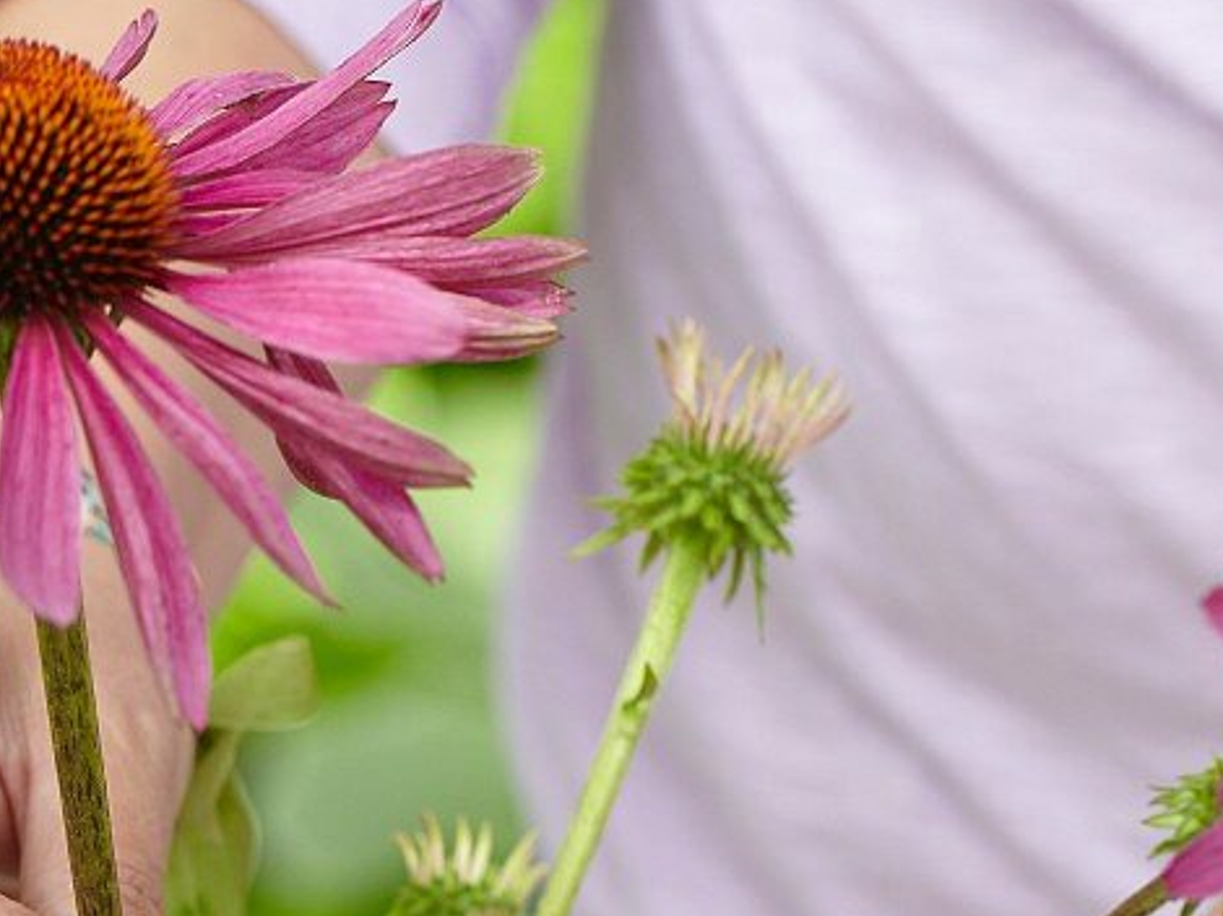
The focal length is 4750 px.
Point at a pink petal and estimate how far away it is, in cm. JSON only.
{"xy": [144, 545], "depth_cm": 50.3}
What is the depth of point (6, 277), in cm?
50.1
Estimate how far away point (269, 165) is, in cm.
52.7
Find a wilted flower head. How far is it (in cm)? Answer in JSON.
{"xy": [48, 290], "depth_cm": 51.0}
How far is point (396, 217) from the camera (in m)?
0.52
